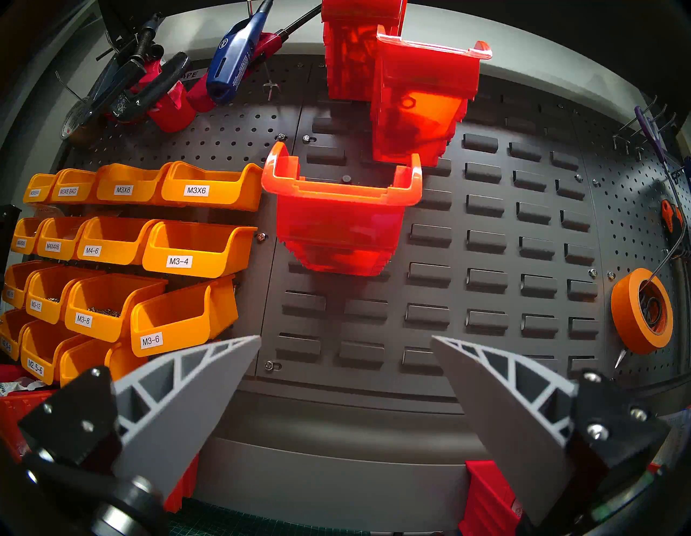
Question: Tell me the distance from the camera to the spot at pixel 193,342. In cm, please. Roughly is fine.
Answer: 22

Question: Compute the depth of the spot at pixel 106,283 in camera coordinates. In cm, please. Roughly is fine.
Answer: 29

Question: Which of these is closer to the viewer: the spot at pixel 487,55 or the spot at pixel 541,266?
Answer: spot at pixel 487,55

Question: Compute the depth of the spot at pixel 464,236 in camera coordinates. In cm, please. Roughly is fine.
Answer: 33

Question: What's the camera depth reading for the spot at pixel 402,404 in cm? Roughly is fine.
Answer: 29

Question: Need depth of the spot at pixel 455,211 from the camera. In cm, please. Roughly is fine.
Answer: 33

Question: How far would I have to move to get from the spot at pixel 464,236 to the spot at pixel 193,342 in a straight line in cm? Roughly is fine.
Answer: 32

